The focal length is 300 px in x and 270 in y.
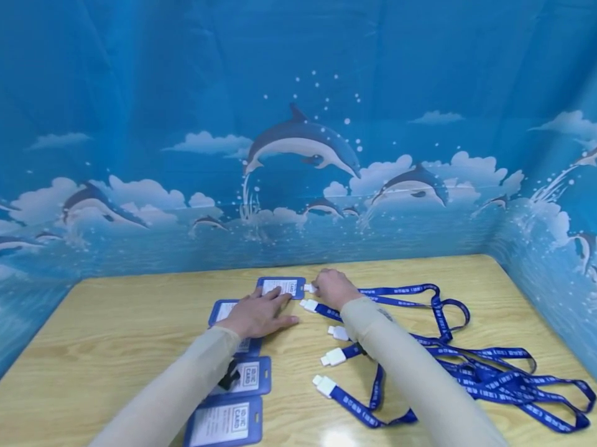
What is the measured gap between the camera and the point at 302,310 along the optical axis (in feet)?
2.008

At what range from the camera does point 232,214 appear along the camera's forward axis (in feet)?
1.909

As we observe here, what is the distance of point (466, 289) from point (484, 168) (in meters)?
0.301

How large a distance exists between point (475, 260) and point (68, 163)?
88.0 cm

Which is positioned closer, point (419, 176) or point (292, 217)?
point (419, 176)

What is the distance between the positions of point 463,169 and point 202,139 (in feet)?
1.481

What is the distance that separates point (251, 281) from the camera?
701 millimetres

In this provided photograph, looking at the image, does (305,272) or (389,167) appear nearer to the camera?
(389,167)

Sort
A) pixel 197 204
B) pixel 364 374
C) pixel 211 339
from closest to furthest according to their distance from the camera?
pixel 211 339 → pixel 364 374 → pixel 197 204

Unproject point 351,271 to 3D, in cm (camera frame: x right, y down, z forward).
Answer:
(12.8, 12.9, 70.2)

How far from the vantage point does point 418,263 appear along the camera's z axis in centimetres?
71.6

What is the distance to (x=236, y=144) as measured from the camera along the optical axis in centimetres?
47.2

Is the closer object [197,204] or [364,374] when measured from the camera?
[364,374]

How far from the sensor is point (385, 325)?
16.45 inches

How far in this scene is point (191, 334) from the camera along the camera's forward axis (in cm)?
59.1

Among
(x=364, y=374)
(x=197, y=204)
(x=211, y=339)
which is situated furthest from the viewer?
(x=197, y=204)

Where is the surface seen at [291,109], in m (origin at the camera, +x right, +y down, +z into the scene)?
(-0.010, -0.184, 0.432)

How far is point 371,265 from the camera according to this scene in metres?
0.715

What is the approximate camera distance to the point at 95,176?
0.530 meters

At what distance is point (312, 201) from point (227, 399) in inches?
15.52

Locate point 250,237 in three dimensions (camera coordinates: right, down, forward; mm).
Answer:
(-102, 34, 640)

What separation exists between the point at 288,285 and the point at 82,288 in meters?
0.453

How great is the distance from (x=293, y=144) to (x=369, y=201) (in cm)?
19.7
